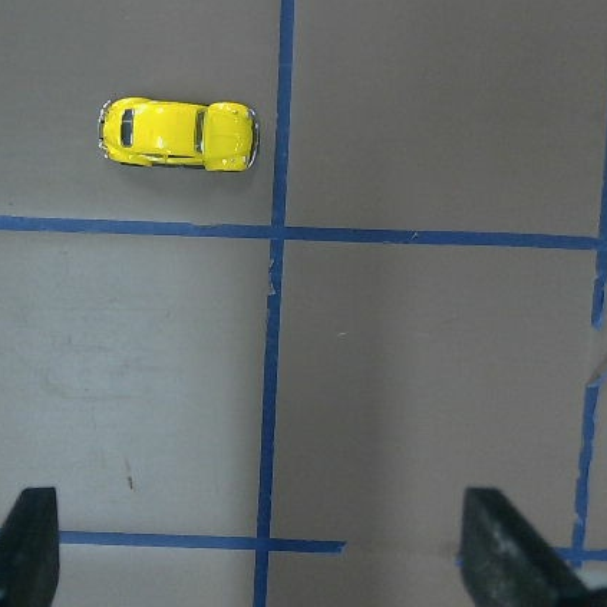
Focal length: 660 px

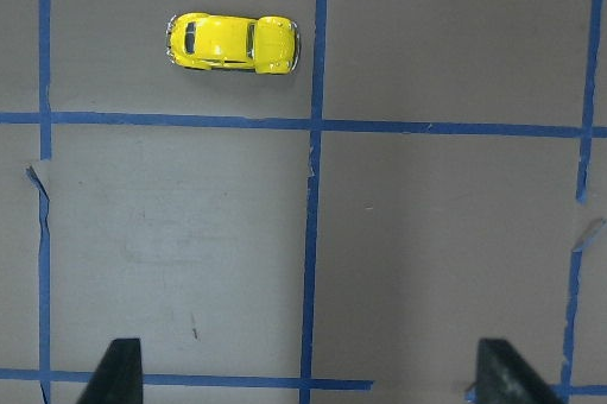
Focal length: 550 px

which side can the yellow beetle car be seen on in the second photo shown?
left
